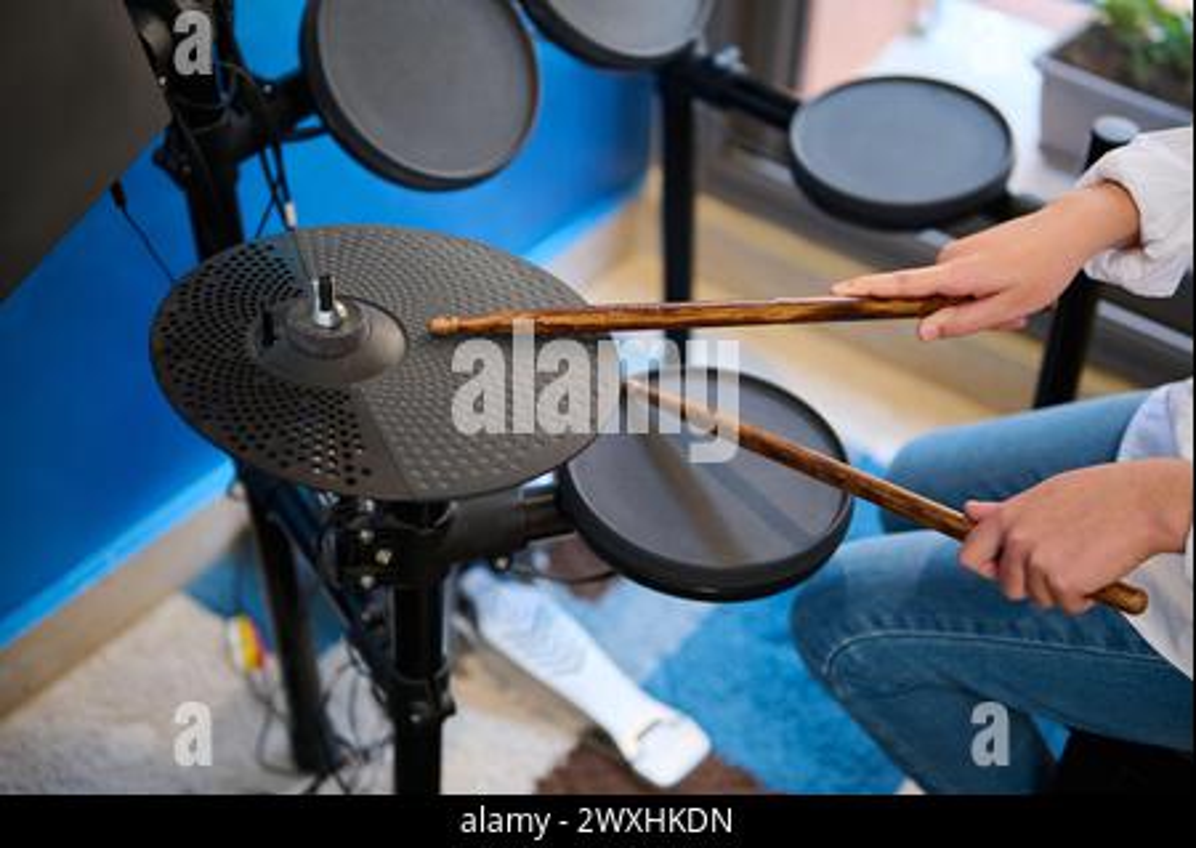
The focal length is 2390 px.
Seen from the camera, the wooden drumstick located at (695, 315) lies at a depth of 150 centimeters.
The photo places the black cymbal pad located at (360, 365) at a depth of 145 centimeters.
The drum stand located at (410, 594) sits 158 centimeters from the camera.
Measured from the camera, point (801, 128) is 198 centimeters away.
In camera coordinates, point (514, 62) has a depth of 178 centimeters.
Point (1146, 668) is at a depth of 160 centimeters.
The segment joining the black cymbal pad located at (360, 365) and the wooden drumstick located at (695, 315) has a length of 22 centimeters.
